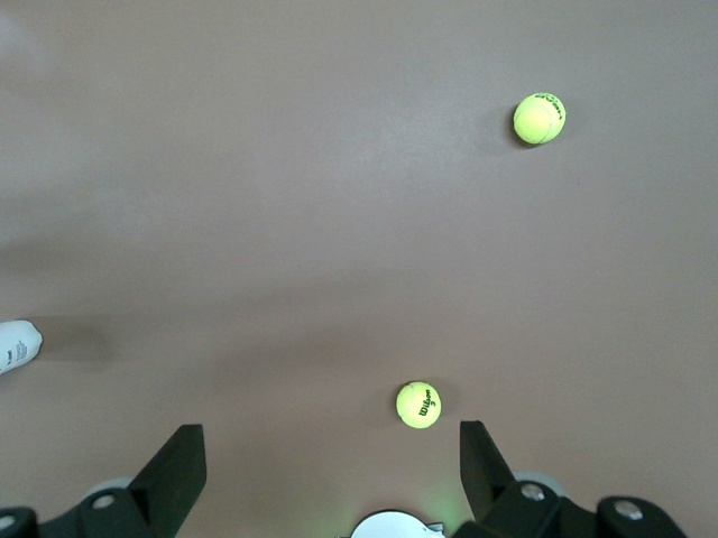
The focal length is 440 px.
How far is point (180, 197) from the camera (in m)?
0.653
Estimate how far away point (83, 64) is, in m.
0.623
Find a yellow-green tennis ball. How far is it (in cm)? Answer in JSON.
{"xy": [540, 117], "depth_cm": 57.3}
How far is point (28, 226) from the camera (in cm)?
66.5
